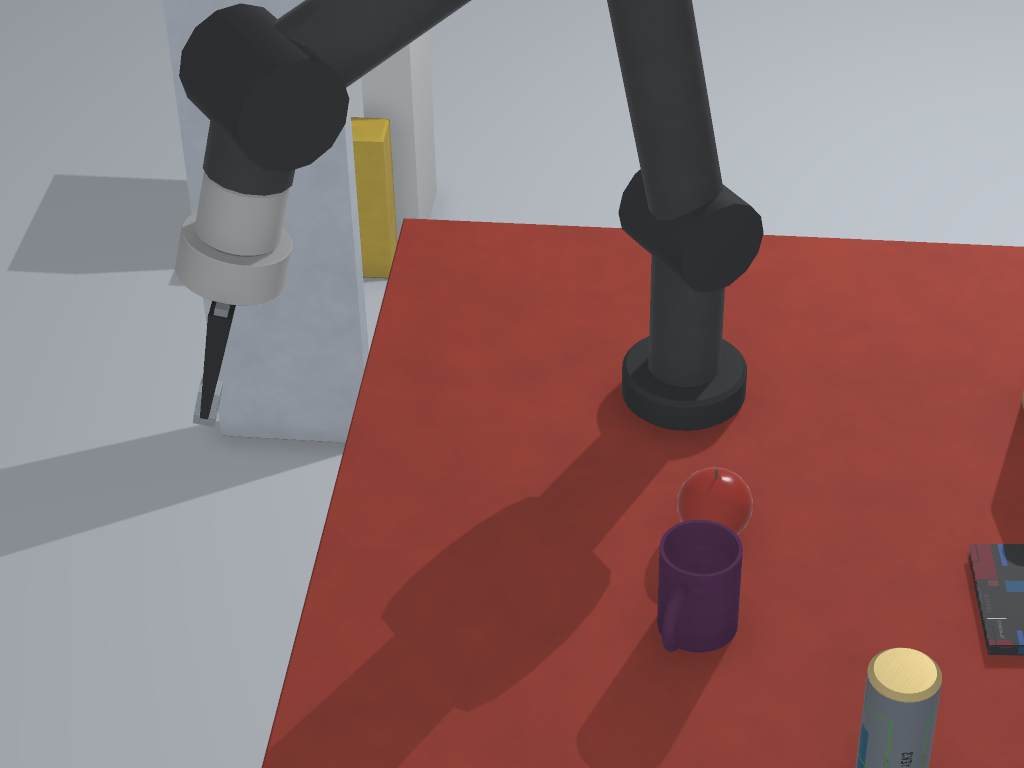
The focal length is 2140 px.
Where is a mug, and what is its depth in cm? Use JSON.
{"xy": [699, 586], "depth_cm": 169.4}
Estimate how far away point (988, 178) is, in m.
3.39
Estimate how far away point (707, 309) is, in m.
1.90
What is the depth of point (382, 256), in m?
3.18
